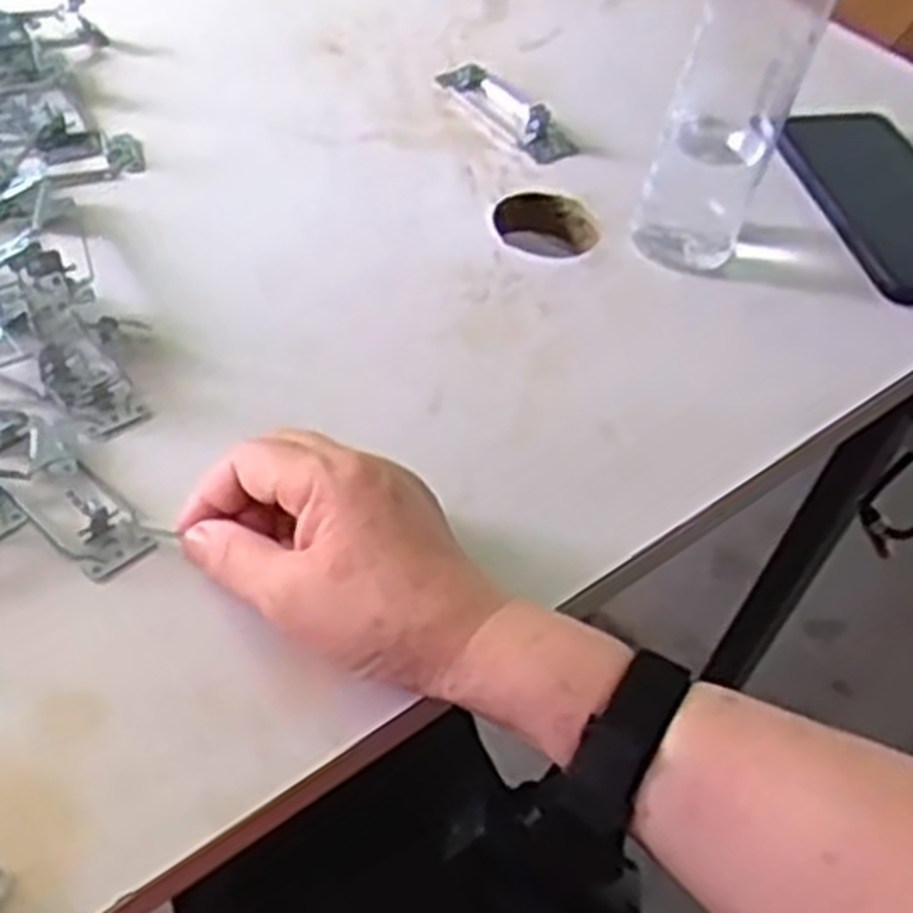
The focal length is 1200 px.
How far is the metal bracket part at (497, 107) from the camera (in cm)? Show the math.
Endpoints: (439, 73), (573, 155)
True size ≈ 9.6 cm
Size in the image = √((573 − 439)² + (155 − 73)²) = 157 px
Distance = focal length × true size ÷ size in the image = 1200 × 9.6 ÷ 157 = 73.4 cm
